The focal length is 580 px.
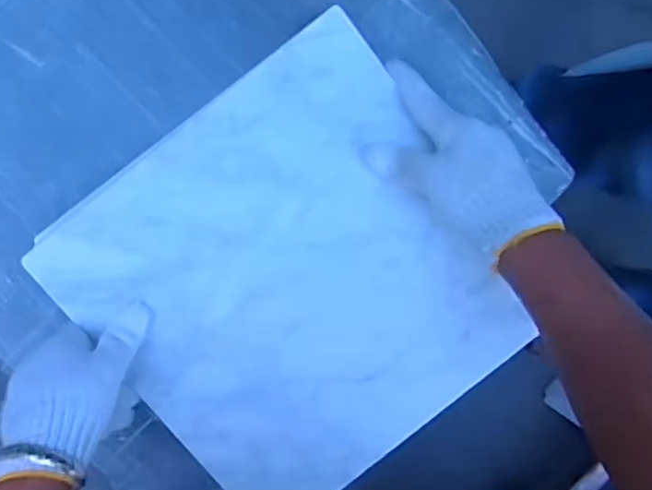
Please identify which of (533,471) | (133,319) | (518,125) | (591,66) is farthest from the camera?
(533,471)

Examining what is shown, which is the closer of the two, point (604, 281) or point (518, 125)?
point (604, 281)

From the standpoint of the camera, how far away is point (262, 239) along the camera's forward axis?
452 mm

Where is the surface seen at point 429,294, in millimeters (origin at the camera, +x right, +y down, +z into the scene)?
(83, 42, 474)

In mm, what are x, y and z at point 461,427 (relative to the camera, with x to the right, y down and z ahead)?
(304, 416, 1313)

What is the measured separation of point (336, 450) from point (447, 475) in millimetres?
921

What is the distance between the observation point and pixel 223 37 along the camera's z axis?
0.497 m

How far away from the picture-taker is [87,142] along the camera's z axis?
1.595 ft

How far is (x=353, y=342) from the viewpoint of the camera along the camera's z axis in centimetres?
47.2

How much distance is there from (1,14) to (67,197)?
15.6 centimetres

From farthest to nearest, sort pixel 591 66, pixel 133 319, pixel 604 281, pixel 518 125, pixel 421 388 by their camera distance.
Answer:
1. pixel 591 66
2. pixel 518 125
3. pixel 421 388
4. pixel 133 319
5. pixel 604 281

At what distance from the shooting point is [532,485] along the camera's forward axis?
1175 millimetres

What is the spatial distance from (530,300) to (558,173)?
209 millimetres

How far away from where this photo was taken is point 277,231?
1.486 ft

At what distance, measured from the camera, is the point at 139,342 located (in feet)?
1.402

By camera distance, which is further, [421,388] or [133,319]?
[421,388]

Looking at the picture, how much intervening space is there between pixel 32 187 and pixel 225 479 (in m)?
0.295

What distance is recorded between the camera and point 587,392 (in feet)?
1.157

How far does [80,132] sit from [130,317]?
0.172 metres

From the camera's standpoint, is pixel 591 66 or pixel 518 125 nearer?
pixel 518 125

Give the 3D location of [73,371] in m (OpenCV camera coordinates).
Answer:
(-0.171, 0.086, 0.376)

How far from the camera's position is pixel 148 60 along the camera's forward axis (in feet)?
1.609

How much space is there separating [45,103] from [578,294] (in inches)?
17.03
